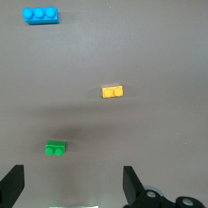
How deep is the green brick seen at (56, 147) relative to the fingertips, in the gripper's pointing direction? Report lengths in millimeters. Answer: 395 millimeters or so.
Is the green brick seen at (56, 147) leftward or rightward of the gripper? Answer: My answer: left.
